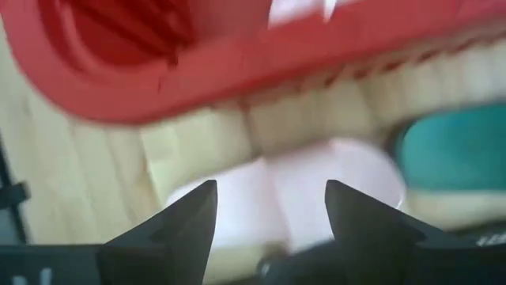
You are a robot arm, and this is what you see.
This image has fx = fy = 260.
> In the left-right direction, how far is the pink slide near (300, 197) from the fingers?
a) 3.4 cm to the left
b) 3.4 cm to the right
b
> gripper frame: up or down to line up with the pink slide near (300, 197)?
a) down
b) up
a
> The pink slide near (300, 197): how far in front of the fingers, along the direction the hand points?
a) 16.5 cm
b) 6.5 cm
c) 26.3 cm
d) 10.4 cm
d
